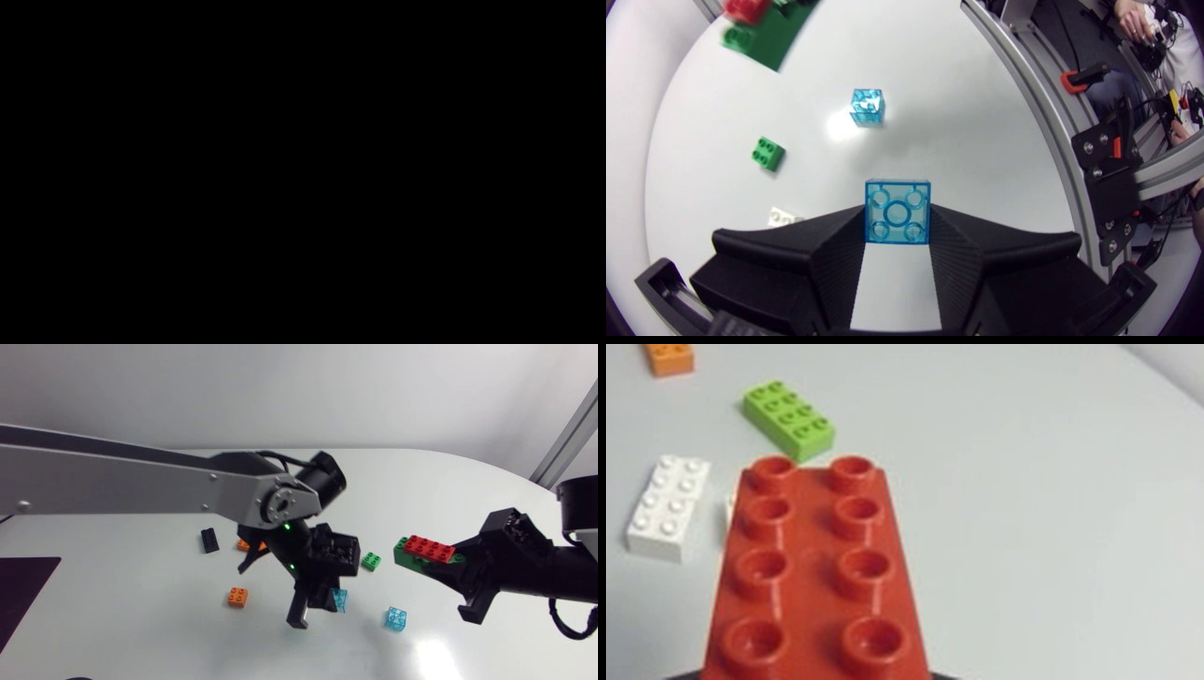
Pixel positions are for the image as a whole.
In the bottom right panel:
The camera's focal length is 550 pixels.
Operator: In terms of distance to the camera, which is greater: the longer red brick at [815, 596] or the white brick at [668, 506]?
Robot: The white brick.
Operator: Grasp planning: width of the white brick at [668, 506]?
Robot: 3.3 cm.
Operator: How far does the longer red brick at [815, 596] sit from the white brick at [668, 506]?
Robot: 23.3 cm.
